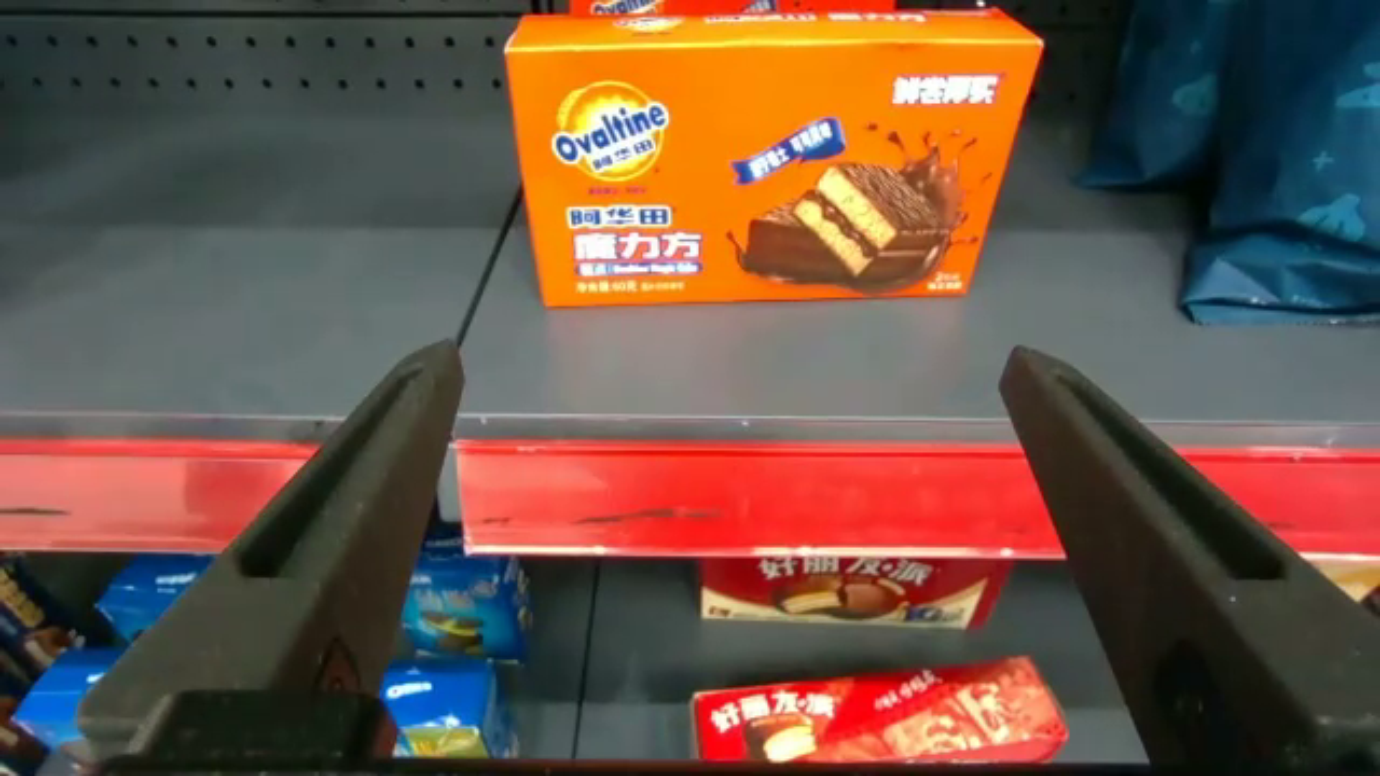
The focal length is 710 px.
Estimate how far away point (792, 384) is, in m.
0.278
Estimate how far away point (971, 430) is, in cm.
26.0
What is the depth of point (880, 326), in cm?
31.0
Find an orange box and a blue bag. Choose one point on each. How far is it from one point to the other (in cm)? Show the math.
Orange box: at (764, 151), depth: about 30.2 cm
Blue bag: at (1156, 139), depth: about 38.1 cm
Offset across the image: about 22.5 cm
Depth offset = 38.1 - 30.2 = 7.9 cm
Total distance = sqrt(offset across the image^2 + depth offset^2) = sqrt(22.5^2 + 7.9^2) = 23.8 cm
